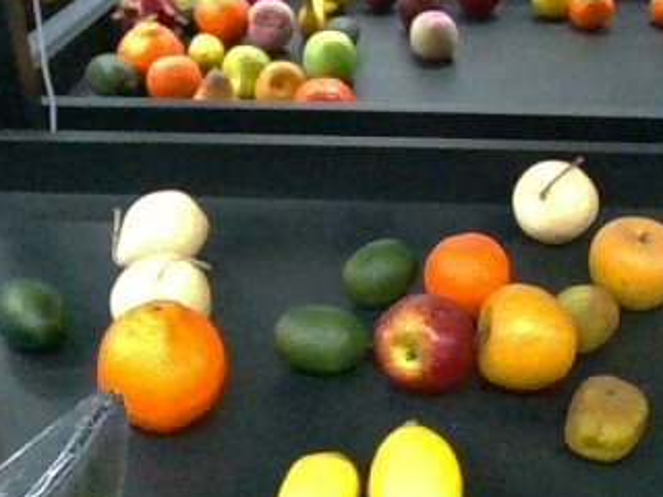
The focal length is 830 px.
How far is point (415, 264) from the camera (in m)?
0.806
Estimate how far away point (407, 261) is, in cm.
79.6
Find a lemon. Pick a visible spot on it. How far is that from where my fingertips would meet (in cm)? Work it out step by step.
Where the fingertips would meet: at (454, 423), depth ≈ 10.0 cm
Lemon: at (415, 485), depth ≈ 54.0 cm
Forward = object depth - fingertip depth = 54.0 - 10.0 = 44.0 cm
Right of the fingertips ≈ 0.9 cm
Down from the fingertips ≈ 14.0 cm
Total distance = √(forward² + right² + down²) = √(44.0² + 0.9² + 14.0²) = 46.2 cm
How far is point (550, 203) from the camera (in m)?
0.878
